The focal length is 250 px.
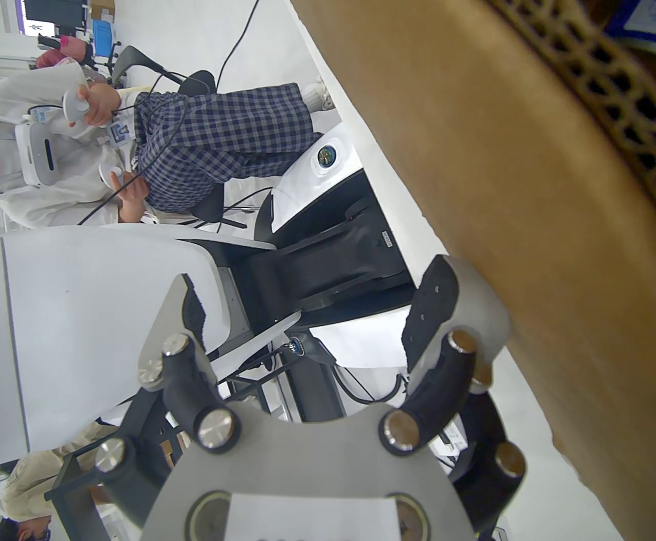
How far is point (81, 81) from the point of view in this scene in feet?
1.934

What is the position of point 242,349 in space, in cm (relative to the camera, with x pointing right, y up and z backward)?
(-12.4, -13.8, -38.2)

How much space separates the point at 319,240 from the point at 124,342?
0.489 meters

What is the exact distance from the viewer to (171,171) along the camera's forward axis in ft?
1.943

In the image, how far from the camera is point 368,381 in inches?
43.69

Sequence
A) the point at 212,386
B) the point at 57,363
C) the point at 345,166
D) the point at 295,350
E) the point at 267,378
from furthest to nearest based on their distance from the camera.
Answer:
the point at 267,378 > the point at 295,350 > the point at 345,166 > the point at 57,363 > the point at 212,386

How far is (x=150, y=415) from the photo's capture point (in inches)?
2.75

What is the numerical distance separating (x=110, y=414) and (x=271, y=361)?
4.529 feet

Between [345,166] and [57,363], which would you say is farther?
[345,166]

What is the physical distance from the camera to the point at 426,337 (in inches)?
3.45

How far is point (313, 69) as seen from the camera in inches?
37.76

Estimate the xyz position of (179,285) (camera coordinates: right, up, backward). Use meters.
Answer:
(-0.061, -0.010, -0.103)

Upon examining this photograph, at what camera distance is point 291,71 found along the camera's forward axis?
1.039 meters

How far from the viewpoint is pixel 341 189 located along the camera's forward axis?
0.550 meters

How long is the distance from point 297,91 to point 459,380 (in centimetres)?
67.9

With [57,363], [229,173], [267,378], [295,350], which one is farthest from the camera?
[267,378]

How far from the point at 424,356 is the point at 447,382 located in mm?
16

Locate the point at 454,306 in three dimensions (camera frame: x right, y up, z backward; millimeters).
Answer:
(44, -15, -79)

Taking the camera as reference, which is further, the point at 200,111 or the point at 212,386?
the point at 200,111

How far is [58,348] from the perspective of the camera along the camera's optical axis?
179 mm

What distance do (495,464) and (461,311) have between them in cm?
4.1

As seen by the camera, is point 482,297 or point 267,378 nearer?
point 482,297

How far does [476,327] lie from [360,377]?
119.5 cm
